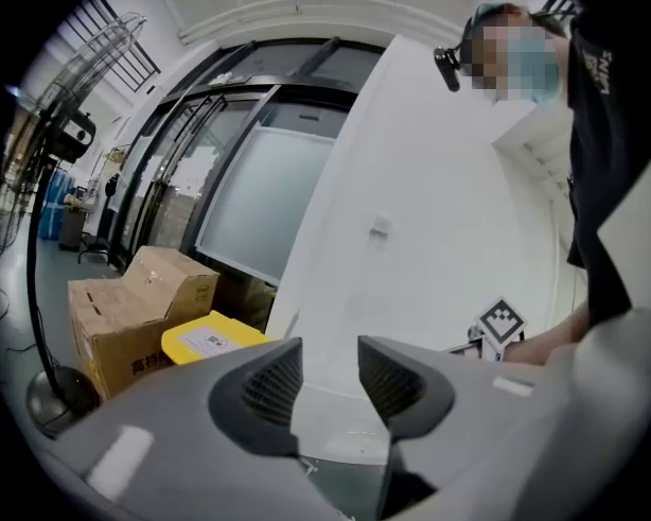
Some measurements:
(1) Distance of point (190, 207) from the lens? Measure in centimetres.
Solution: 111.2
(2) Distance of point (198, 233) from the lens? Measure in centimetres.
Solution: 109.0
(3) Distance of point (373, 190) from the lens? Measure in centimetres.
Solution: 77.8
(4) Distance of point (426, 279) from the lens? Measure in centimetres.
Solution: 74.3
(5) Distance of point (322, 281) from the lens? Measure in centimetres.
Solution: 74.8
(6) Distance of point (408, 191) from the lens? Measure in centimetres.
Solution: 77.6
